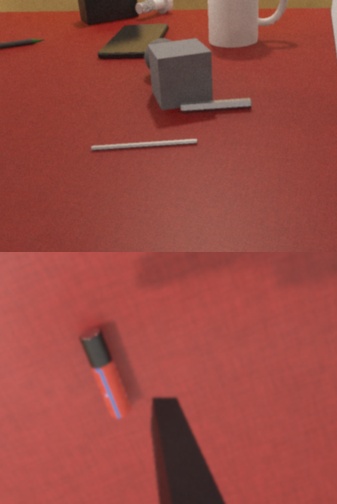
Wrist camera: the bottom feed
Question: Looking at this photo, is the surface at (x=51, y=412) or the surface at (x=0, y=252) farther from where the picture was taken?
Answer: surface at (x=51, y=412)

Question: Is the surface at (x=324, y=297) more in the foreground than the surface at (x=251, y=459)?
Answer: yes

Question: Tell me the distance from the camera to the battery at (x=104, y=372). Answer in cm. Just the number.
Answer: 21

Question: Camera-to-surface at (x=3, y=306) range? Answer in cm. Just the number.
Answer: 19

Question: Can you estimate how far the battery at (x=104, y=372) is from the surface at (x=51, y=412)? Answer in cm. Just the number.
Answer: 4

